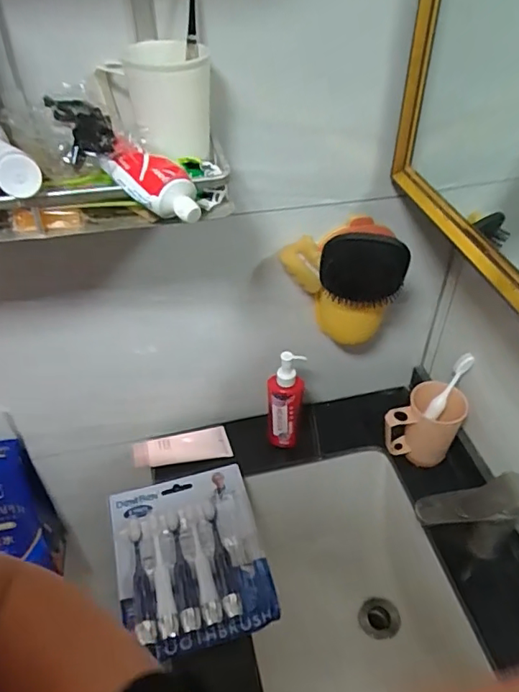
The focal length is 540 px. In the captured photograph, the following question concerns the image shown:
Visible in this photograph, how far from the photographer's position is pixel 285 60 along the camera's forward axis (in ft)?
1.853

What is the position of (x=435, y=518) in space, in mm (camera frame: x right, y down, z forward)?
(210, 206, 642)

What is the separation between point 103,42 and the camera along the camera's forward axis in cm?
52.0

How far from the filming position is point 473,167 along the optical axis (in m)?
0.700

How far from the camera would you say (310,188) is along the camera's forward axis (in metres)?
0.651

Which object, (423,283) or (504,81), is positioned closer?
(504,81)

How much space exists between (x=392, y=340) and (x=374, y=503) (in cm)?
25.7

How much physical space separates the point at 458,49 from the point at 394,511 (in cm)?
63.0

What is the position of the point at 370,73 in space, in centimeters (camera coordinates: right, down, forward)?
(13.3, -32.7, 64.5)

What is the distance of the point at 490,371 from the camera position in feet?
2.738

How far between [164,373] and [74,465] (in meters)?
0.246

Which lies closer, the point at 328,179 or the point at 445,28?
the point at 445,28

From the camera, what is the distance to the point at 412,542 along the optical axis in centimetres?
80.9

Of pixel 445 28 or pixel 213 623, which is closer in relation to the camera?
pixel 445 28

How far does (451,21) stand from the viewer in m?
0.542

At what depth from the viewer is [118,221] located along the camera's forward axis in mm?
492

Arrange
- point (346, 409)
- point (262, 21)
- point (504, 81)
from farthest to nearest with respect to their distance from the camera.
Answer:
1. point (346, 409)
2. point (504, 81)
3. point (262, 21)

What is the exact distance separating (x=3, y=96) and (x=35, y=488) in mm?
616

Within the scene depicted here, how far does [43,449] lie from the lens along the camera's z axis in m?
0.851

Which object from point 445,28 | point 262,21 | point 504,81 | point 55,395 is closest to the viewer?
point 262,21

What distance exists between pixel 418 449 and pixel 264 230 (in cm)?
40.1

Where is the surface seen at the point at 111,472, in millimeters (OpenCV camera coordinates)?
(-249, 212, 903)

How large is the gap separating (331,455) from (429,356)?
0.233 m
